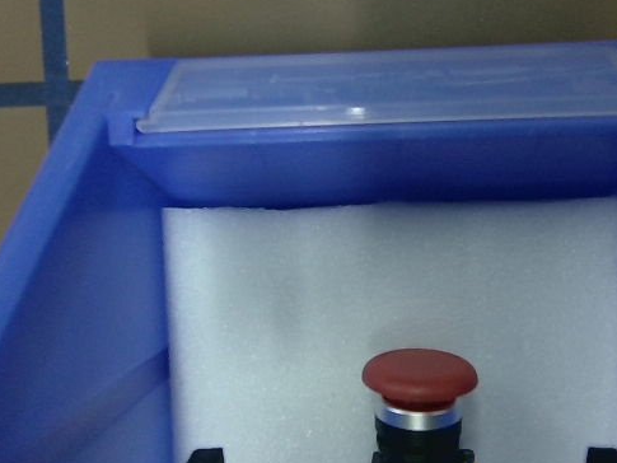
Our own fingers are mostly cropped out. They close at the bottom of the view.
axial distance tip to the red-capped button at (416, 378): 3.6 centimeters
